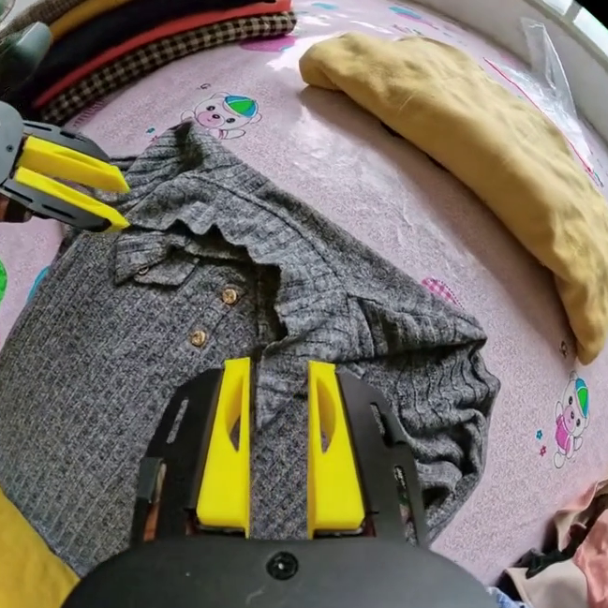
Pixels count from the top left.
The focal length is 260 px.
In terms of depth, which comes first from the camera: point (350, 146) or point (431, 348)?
point (431, 348)
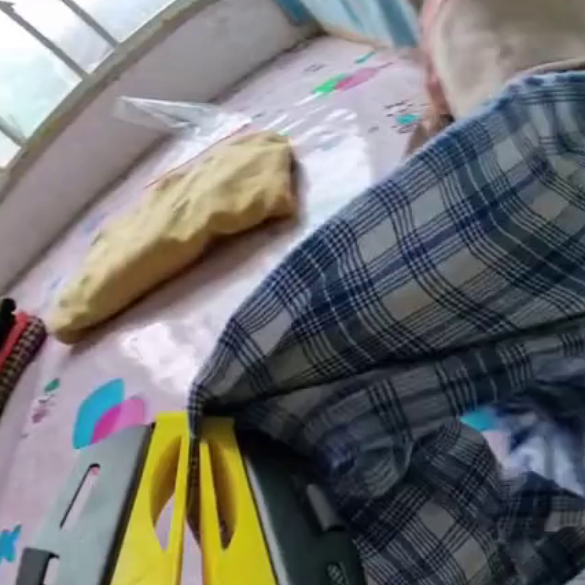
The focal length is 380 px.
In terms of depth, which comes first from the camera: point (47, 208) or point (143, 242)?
point (143, 242)
